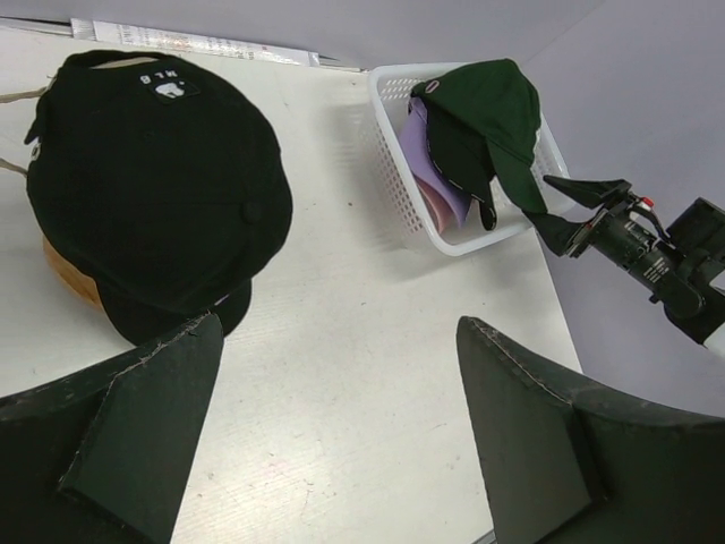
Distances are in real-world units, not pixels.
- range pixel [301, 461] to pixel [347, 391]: 9.8 cm
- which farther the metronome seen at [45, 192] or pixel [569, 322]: no metronome in this image
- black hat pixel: [459, 160]
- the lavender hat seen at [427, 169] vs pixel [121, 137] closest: pixel [121, 137]
